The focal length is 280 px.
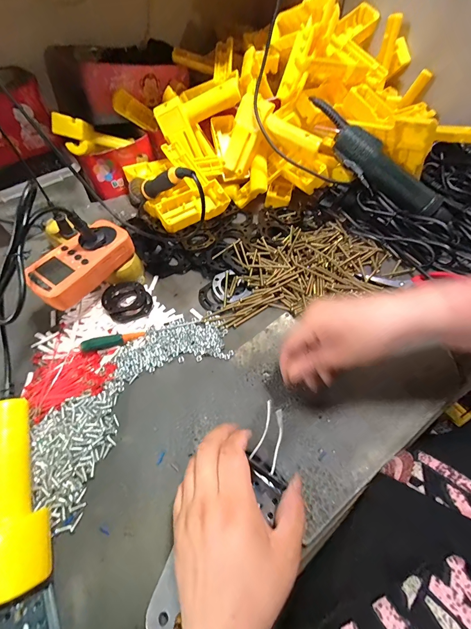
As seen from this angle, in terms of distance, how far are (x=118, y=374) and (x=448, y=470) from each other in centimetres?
32.7

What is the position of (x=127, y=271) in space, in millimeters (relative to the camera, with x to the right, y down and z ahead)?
(-150, -59, 389)

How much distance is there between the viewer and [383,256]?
44.0cm

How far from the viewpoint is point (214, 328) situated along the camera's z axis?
367 millimetres

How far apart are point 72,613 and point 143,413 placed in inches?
6.22

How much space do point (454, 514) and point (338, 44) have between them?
72.5 centimetres

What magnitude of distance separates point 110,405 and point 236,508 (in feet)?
0.610

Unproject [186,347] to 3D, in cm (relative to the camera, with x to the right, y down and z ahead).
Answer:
(-6.2, 4.2, 35.1)

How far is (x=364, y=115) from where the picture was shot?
454 millimetres

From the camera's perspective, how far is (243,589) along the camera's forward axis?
6.97 inches

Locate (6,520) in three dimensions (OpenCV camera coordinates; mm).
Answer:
(-181, 163, 221)

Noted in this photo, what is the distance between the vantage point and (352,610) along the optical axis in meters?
0.184

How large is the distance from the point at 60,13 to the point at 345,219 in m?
0.646

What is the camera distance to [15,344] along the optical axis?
358 mm

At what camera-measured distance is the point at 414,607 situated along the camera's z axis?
0.170m

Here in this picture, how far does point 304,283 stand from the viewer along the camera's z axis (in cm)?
39.1

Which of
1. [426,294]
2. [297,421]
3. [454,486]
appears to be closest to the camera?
[454,486]

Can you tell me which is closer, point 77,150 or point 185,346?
point 185,346

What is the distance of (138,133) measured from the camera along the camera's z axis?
54.2 centimetres

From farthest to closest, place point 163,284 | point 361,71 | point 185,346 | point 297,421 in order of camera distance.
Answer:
1. point 361,71
2. point 163,284
3. point 185,346
4. point 297,421

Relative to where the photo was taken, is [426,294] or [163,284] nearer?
[426,294]

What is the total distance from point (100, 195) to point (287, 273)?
390mm

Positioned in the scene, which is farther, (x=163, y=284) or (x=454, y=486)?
(x=163, y=284)
